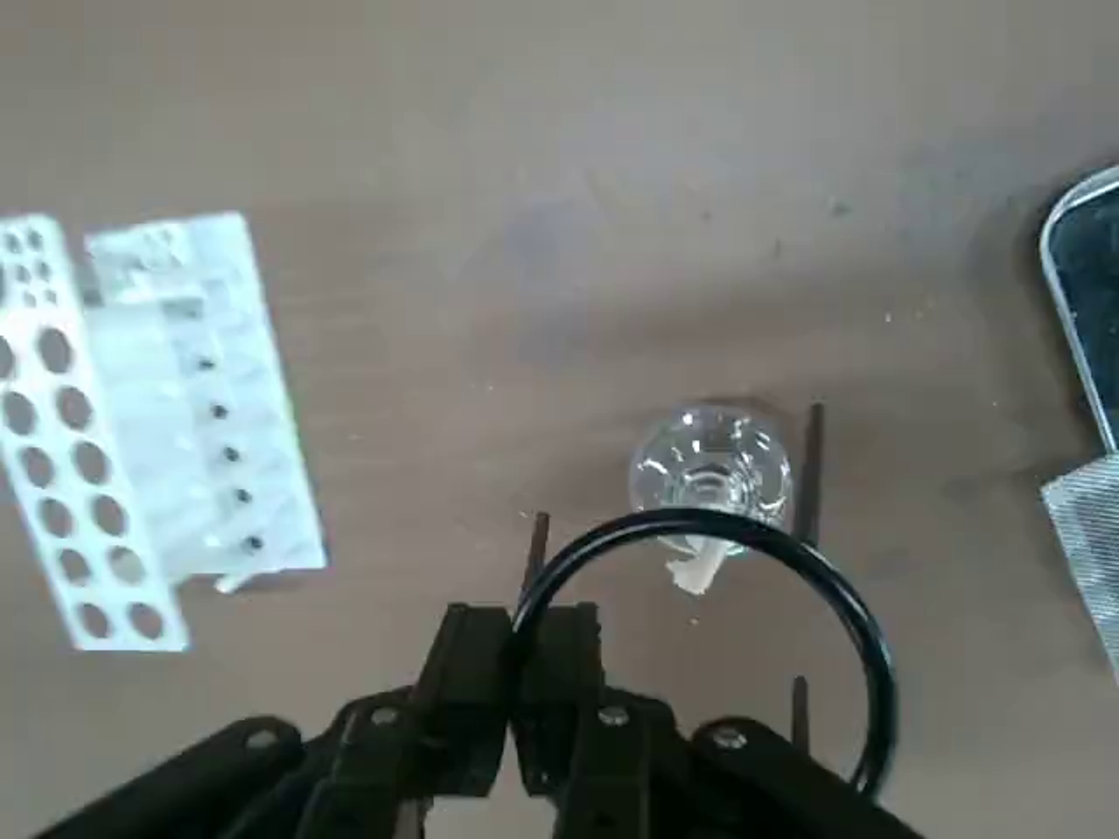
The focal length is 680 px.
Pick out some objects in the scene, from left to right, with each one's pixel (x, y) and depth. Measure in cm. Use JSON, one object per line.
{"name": "white perforated plastic rack", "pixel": [149, 437], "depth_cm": 36.3}
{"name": "clear glass", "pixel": [728, 458], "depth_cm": 36.8}

